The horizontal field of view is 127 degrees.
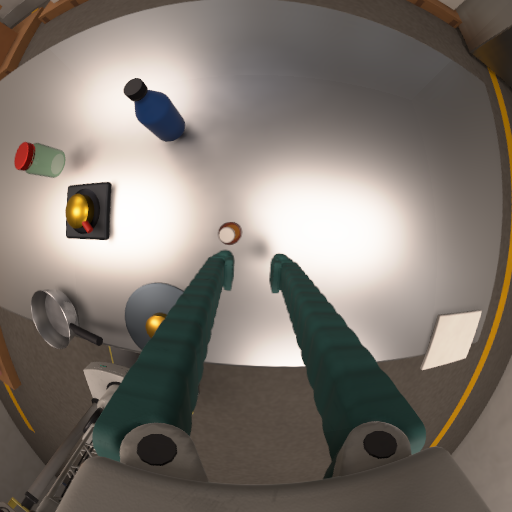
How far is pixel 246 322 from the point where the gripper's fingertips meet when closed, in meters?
0.213

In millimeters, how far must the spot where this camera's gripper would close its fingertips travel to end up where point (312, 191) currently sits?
232

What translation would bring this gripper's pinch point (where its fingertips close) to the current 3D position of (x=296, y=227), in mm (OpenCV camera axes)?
(85, -76, 146)

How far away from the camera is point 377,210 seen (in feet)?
1.458

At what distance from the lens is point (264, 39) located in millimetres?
378

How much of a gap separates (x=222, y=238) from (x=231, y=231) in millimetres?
18

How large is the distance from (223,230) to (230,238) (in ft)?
0.054

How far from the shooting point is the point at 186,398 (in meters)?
0.067

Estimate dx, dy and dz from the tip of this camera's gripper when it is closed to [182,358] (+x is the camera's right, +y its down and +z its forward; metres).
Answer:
(-0.023, 0.020, -0.222)

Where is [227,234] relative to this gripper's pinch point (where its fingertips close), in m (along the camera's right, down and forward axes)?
(-0.039, -0.052, 0.050)

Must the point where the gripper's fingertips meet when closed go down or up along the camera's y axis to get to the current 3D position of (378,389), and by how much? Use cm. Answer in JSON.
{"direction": "down", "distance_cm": 2.7}

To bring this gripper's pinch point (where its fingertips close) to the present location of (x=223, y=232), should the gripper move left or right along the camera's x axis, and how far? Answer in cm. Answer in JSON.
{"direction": "left", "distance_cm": 4.5}

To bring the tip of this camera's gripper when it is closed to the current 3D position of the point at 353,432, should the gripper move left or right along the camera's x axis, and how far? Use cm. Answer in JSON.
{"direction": "right", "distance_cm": 3.0}

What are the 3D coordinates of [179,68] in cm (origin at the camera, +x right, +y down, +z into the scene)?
(-17.7, -43.3, 38.7)

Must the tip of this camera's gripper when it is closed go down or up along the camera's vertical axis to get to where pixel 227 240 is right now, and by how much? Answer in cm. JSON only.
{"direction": "up", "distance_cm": 4.3}

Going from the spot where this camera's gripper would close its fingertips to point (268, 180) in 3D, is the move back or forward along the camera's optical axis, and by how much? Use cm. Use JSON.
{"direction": "forward", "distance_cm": 13.1}

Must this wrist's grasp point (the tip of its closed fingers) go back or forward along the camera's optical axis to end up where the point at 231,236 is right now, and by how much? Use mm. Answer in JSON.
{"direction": "forward", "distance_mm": 50}

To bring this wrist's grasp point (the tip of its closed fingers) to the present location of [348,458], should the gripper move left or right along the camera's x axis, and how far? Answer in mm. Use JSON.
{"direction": "right", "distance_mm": 26}

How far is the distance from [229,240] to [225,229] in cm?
1.8

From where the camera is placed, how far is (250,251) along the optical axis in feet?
1.489
